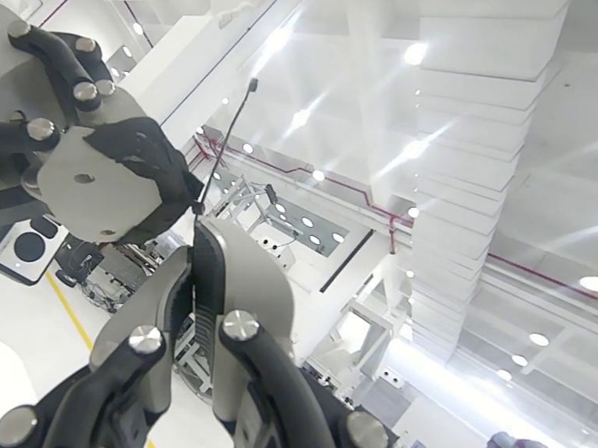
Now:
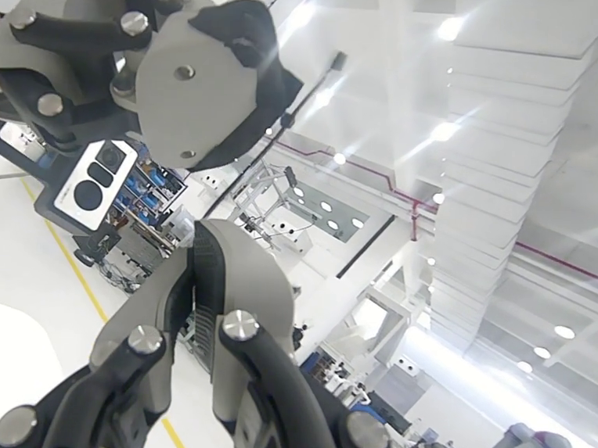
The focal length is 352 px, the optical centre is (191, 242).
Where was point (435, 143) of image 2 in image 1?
[407, 160]
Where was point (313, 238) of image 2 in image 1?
[296, 254]
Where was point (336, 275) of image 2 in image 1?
[320, 289]
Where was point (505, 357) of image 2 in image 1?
[485, 366]
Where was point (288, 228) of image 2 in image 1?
[271, 244]
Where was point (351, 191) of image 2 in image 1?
[330, 206]
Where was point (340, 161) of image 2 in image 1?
[319, 178]
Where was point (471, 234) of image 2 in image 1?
[446, 246]
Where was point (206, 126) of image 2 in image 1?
moved
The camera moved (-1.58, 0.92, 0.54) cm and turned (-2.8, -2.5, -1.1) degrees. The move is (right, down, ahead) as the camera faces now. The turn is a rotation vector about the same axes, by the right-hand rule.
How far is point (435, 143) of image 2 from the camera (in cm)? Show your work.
In image 1: (407, 160)
Lens distortion: small
With the camera's turn undone = (407, 160) rotated by (2.8, 2.5, 1.1) degrees = (433, 143)
Disparity in x = 433 − 435 = -2 px, too small to triangulate
Estimated depth ≈ 440.7 cm
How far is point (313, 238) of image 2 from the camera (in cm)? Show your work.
In image 1: (296, 254)
Lens distortion: small
With the camera's turn undone = (296, 254) rotated by (2.8, 2.5, 1.1) degrees = (313, 239)
Disparity in y = 239 − 238 = 1 px, too small to triangulate
Estimated depth ≈ 674.1 cm
